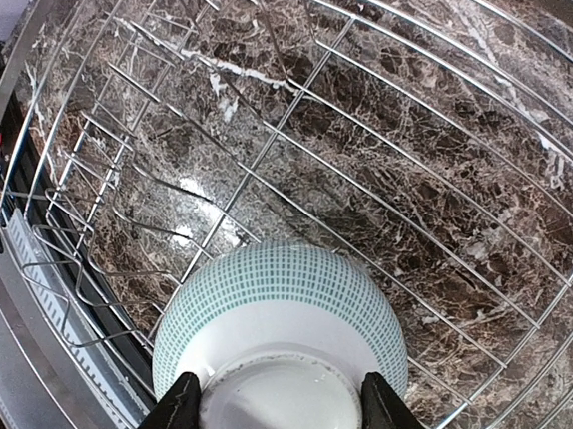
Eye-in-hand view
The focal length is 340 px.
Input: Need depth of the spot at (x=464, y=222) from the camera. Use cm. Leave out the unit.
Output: 19
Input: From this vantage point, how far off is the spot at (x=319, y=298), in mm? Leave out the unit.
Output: 106
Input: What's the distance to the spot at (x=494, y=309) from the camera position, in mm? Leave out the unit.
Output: 180
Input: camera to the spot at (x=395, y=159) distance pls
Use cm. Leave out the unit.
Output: 20
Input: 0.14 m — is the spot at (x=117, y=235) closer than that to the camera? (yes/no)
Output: no
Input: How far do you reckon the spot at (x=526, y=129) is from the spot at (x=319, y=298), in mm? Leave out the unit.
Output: 174
